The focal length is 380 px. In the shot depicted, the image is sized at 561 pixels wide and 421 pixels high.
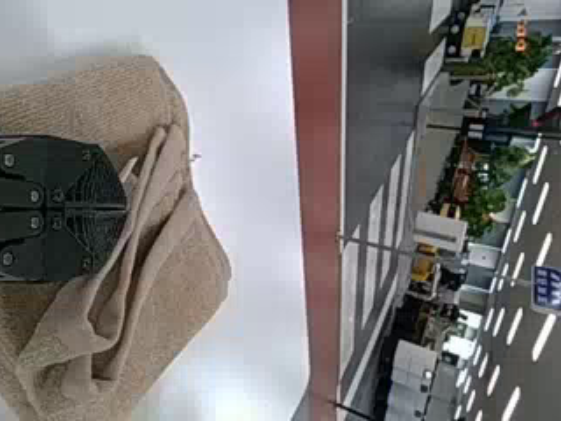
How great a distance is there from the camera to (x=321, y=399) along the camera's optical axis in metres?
4.494

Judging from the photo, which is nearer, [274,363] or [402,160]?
[274,363]

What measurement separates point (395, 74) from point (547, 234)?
6.353 metres

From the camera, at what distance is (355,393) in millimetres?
6471

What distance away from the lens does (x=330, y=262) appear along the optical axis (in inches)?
144.35

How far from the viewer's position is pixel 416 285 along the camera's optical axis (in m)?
8.962

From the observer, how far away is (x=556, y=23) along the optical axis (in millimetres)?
12436

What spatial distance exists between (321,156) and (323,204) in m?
0.444

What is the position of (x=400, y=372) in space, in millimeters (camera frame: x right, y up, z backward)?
(2540, -3455, -8272)

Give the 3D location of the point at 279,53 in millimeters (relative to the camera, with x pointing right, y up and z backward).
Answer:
(-1, 177, -429)

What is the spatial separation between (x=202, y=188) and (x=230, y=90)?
9.9 cm

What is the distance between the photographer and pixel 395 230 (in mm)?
6575

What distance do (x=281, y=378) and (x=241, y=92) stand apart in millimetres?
493

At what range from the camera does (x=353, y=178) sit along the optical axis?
3797 mm

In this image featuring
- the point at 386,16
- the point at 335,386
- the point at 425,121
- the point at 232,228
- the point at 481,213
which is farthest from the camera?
the point at 481,213

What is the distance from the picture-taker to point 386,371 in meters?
8.474

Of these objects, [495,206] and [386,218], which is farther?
[495,206]

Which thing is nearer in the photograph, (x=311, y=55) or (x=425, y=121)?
(x=311, y=55)

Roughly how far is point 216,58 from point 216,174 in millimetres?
108

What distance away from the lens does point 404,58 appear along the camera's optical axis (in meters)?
4.808

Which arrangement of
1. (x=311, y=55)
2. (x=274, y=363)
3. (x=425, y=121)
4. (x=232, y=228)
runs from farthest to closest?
(x=425, y=121), (x=311, y=55), (x=274, y=363), (x=232, y=228)

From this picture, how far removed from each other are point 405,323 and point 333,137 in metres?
7.195

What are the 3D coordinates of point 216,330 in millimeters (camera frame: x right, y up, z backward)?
(-75, -141, -441)
